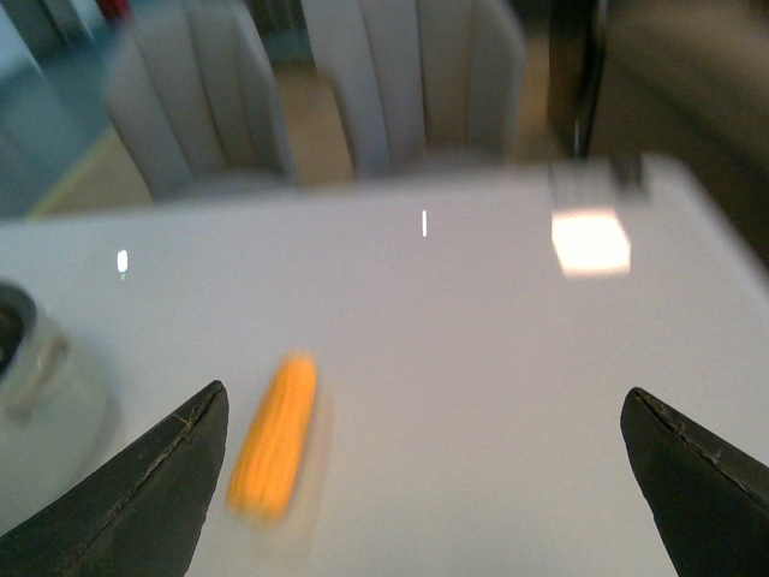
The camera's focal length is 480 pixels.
How far are you from the corn? Measure from the fingertips. [meters] Reply in plain English.
0.308 metres in a straight line.
